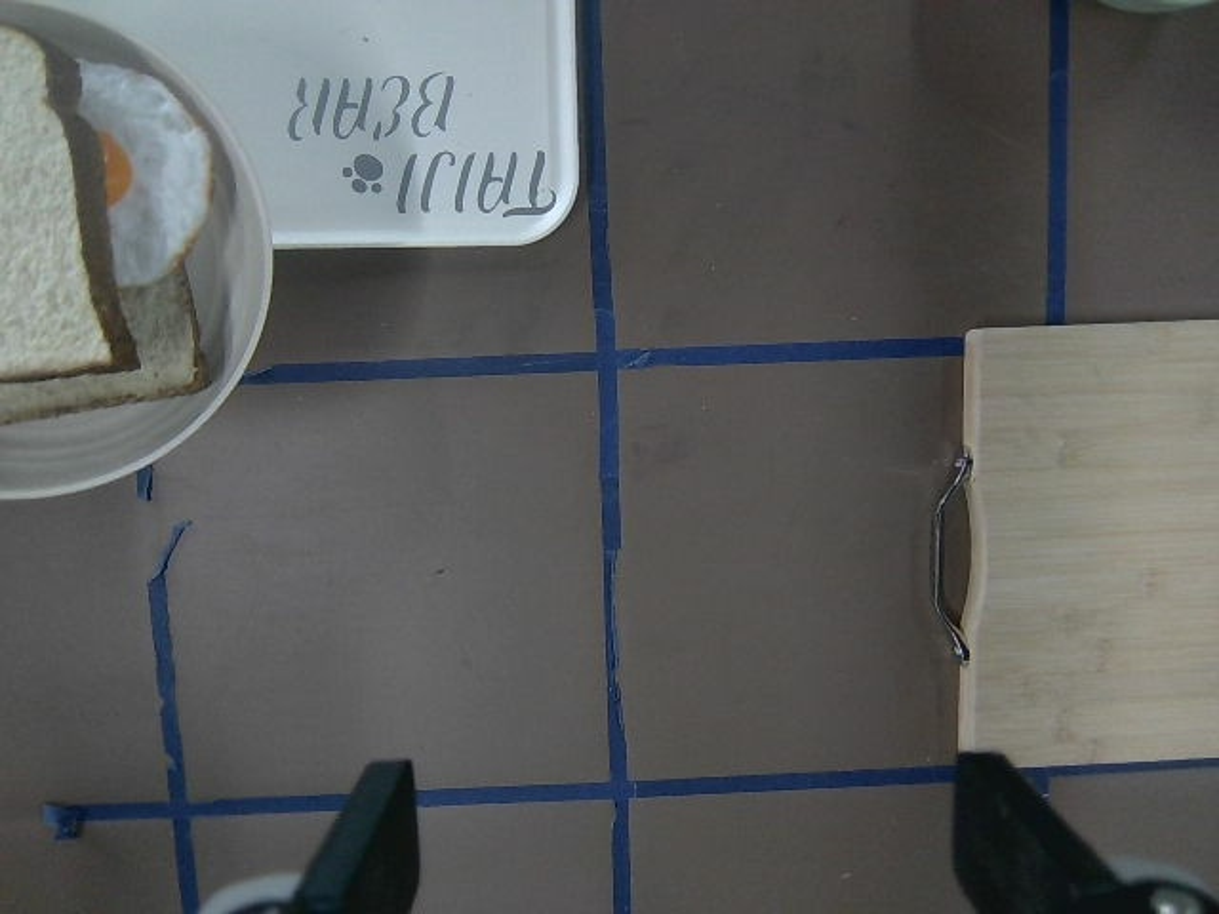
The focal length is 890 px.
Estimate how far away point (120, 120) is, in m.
0.309
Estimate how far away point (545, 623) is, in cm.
48.0
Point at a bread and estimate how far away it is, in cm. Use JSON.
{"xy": [61, 315], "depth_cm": 29.4}
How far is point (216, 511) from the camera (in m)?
0.464
